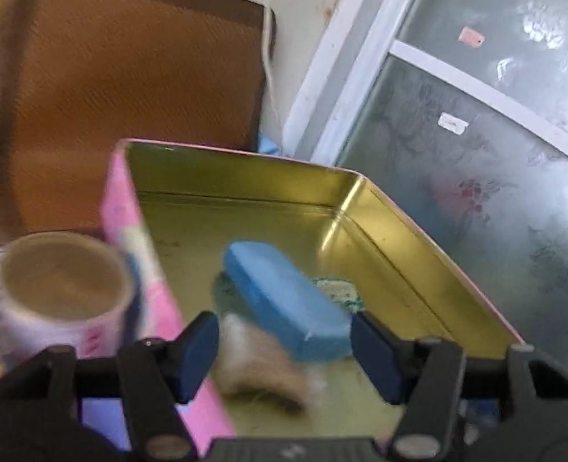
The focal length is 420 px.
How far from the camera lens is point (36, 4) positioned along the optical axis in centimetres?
30.4

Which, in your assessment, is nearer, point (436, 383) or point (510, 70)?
point (436, 383)

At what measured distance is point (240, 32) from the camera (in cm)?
47.5

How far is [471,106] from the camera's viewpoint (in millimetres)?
481

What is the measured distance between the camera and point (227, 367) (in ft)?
0.839

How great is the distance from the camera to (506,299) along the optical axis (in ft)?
1.564

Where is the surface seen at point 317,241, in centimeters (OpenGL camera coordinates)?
(3.8, -1.2, -48.0)

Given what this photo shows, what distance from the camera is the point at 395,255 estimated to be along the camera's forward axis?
0.473 meters

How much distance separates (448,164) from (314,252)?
0.719ft

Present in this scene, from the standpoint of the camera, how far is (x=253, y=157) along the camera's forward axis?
1.416 feet

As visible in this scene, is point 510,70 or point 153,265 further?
point 510,70

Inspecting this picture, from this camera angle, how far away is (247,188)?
0.455 metres

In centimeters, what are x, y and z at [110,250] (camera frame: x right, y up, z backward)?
(-11.1, -1.3, -25.6)

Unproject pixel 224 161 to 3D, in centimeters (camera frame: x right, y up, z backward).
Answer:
(-6.0, 6.9, -41.8)

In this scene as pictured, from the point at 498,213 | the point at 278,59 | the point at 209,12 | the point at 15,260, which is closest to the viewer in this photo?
the point at 15,260

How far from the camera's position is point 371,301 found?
419 millimetres

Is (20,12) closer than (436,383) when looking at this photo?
No

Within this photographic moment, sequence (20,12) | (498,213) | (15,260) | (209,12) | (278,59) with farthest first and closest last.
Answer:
(278,59) > (498,213) > (209,12) > (20,12) > (15,260)

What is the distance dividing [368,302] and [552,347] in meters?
0.262

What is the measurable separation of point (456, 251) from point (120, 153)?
419 millimetres

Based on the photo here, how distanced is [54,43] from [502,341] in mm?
515

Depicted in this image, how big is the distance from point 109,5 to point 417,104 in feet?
1.319

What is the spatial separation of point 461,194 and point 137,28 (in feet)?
1.418
